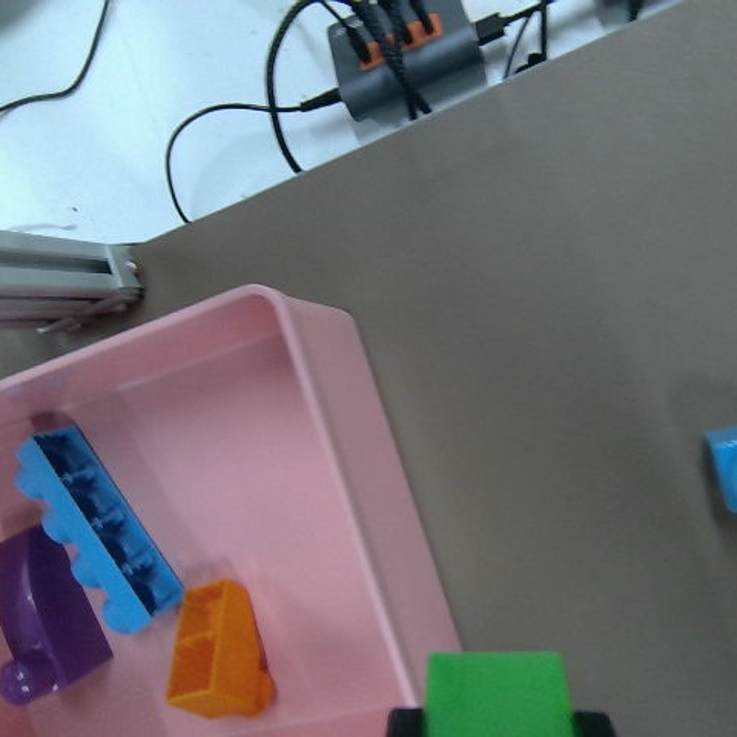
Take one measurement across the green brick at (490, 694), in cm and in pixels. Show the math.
Actual size ≈ 3.0 cm
Endpoints: (427, 694), (568, 694)
Size in pixels = 568 − 427 = 141 px
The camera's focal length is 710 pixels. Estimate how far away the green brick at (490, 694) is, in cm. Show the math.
Distance = focal length × actual size ÷ size in pixels = 710 × 3.0 ÷ 141 = 15.1 cm
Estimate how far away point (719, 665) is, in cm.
36.0
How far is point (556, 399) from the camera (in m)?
0.370
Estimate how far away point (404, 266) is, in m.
0.384
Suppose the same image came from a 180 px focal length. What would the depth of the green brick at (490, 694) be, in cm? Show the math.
Distance = focal length × actual size ÷ size in pixels = 180 × 3.0 ÷ 141 = 3.8 cm
